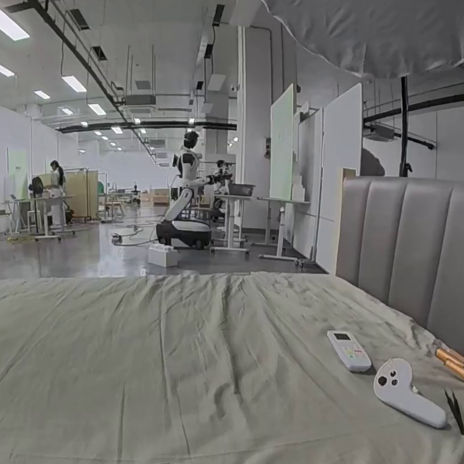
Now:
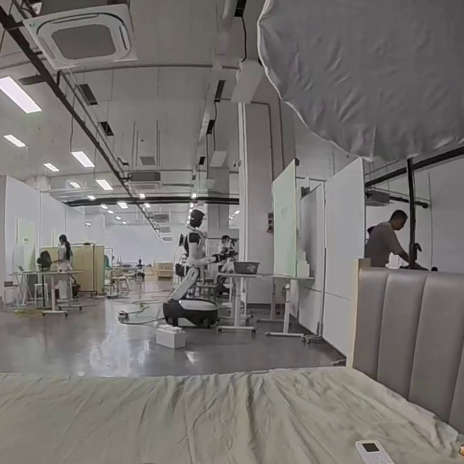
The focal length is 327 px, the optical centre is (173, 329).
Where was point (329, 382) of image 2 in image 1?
[308, 285]
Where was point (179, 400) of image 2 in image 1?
[156, 293]
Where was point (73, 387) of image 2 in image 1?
[55, 285]
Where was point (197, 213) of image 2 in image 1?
[192, 134]
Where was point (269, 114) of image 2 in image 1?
[270, 39]
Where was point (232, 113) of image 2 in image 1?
[232, 37]
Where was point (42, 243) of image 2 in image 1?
[34, 170]
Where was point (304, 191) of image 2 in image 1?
[303, 116]
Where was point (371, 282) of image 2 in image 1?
[354, 190]
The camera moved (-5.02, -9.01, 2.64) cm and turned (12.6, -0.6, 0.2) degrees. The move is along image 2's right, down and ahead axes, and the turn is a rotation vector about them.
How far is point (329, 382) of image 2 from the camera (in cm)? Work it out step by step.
Same point in image 1: (308, 285)
Lens distortion: too large to triangulate
Depth by eye: about 91.0 cm
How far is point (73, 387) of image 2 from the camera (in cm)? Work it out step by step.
Same point in image 1: (55, 285)
Lens distortion: too large to triangulate
Depth by eye: about 90.8 cm
